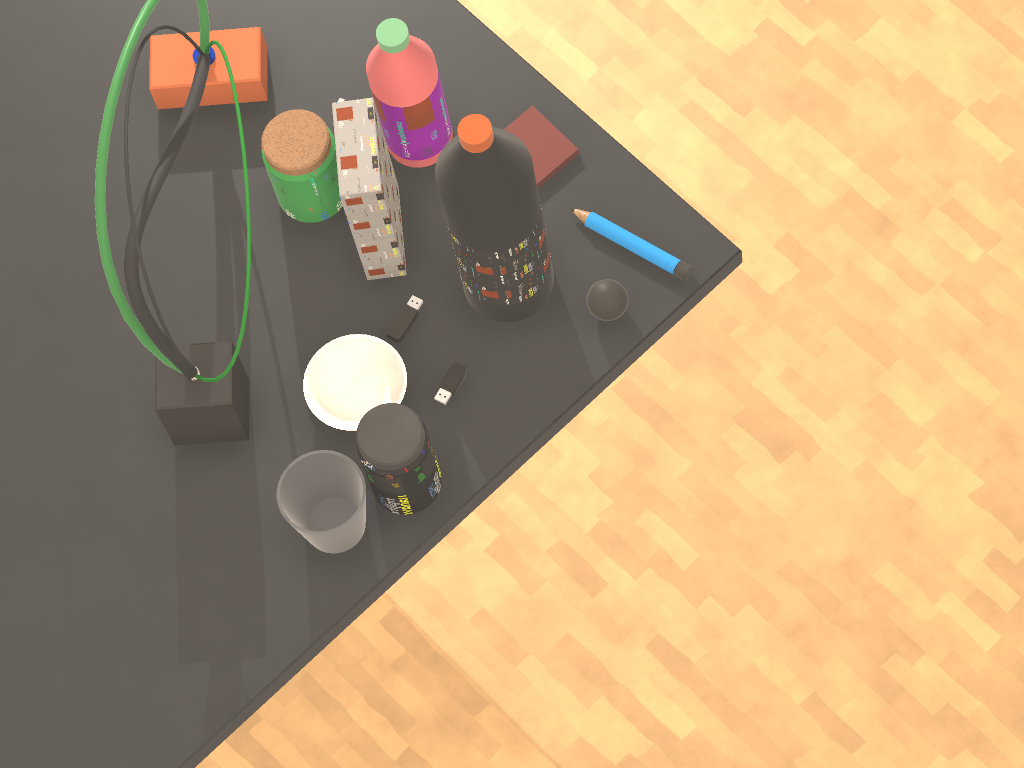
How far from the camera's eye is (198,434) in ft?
8.91

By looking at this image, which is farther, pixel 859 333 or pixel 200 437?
pixel 859 333

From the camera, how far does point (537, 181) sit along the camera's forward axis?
9.202 feet

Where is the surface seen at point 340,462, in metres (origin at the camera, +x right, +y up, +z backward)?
(-0.157, -0.072, -2.639)

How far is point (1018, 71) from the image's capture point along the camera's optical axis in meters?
3.55

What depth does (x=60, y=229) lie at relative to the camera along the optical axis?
284.5 centimetres

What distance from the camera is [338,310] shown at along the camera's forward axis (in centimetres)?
278.2

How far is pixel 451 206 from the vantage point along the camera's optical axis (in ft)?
8.39

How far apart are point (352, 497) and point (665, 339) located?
0.85 meters

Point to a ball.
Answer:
(607,300)

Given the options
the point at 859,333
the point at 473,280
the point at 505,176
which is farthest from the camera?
the point at 859,333

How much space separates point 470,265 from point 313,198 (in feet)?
0.66

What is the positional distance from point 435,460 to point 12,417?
42.8 centimetres

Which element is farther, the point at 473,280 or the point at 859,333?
the point at 859,333

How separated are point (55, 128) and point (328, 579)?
22.29 inches

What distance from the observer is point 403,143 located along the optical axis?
9.154 ft

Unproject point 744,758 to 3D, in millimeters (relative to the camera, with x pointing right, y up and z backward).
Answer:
(262, -422, -3248)

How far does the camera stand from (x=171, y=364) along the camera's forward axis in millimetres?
2630

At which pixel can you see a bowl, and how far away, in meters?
(353, 379), 2.747 meters
